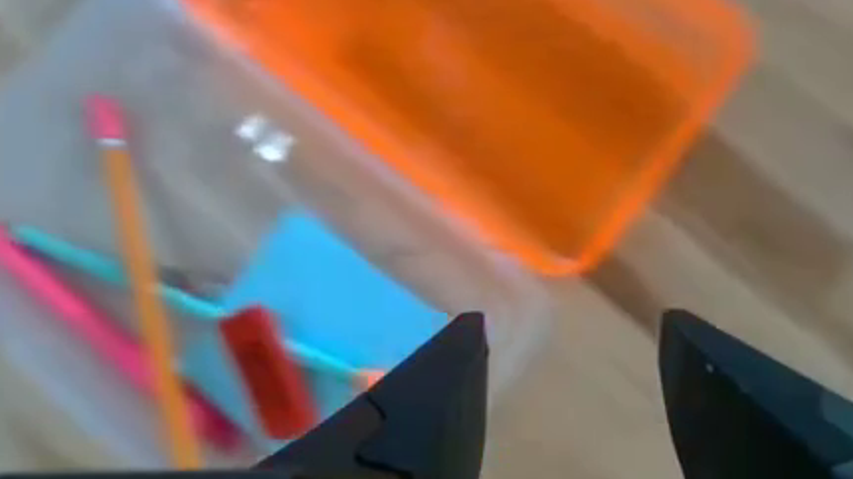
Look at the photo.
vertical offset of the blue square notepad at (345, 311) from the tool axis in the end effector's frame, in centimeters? down: 5.4
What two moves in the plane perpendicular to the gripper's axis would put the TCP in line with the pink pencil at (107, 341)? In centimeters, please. left: 17.5 / down: 7.4
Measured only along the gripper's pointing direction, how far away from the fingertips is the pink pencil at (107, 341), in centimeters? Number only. 12.4
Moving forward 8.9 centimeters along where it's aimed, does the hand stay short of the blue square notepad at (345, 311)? yes
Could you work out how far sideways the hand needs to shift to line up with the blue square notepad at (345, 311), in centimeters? left: 7.5
